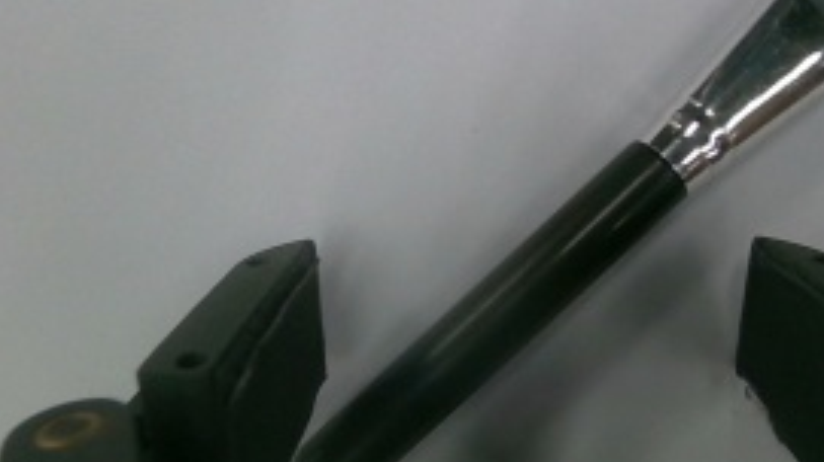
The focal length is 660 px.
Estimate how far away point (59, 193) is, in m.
0.112
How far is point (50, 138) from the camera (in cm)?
11.2
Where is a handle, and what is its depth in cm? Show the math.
Position in the image: (618, 205)
Edges: (460, 304), (509, 358)
Apparent size = sqrt((509 - 460)**2 + (358 - 304)**2) = 73 px
Real size ~ 1.0 cm
Depth = focal length * real size / apparent size = 660 * 1.0 / 73 = 9.0 cm
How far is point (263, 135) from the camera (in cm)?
11.1
